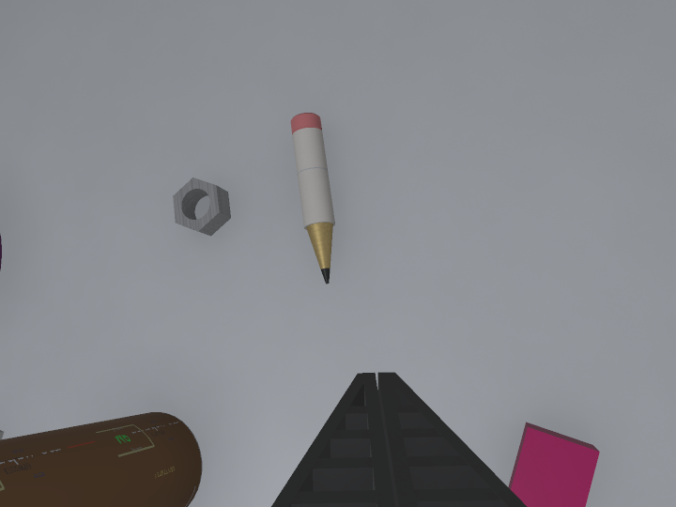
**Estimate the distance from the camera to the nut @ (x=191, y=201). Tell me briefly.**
It's 30.1 cm away.

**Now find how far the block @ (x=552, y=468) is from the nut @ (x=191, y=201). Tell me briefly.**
Roughly 21.5 cm in a straight line.

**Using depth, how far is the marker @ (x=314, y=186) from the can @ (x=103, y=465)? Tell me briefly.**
~15.0 cm

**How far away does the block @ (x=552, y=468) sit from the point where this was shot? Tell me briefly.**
Estimated at 22.3 cm.

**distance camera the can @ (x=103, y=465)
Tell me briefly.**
Maybe 21.6 cm.

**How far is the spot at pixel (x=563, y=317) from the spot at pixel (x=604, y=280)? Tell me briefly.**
About 2.4 cm apart.

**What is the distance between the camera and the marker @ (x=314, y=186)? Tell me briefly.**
It's 27.3 cm away.

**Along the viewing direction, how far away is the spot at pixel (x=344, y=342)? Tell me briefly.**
The depth is 27.2 cm.

